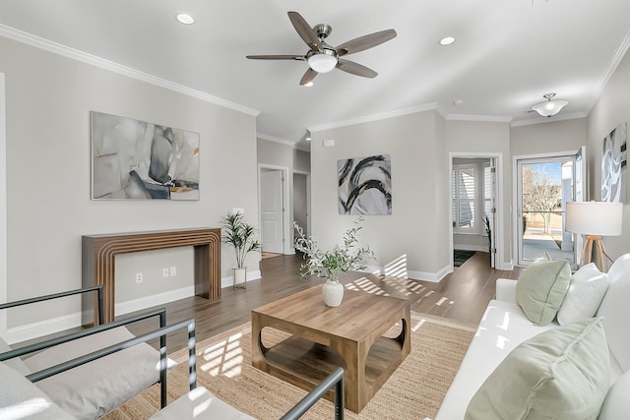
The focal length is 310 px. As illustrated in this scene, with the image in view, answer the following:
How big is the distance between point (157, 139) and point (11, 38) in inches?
54.9

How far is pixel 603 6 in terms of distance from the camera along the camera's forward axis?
2.45 m

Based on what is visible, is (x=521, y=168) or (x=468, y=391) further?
(x=521, y=168)

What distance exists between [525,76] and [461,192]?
4728 mm

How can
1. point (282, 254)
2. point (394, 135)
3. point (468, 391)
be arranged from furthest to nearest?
point (282, 254), point (394, 135), point (468, 391)

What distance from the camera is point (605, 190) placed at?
365 centimetres

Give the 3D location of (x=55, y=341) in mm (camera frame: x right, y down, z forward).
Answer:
(-1052, 535, 1257)

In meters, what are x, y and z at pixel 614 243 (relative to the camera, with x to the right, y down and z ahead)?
(3.15, 0.35, 3.26)

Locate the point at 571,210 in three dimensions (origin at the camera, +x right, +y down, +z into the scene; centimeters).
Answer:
(222, 0, 269)

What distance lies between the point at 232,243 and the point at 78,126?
2.23 m

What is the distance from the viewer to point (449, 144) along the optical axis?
17.2ft

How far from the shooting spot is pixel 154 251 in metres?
3.65

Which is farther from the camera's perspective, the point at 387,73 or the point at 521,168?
the point at 521,168

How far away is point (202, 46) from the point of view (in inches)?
119

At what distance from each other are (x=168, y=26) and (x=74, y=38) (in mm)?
933

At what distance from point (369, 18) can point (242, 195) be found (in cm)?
297

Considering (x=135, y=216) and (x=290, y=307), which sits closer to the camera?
(x=290, y=307)

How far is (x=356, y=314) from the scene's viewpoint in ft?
6.81

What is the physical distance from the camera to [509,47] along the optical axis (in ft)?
10.0

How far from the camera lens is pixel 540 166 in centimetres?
563

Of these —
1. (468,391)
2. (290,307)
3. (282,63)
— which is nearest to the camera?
(468,391)

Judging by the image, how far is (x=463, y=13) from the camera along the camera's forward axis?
2.52 metres

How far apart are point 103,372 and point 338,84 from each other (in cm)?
366
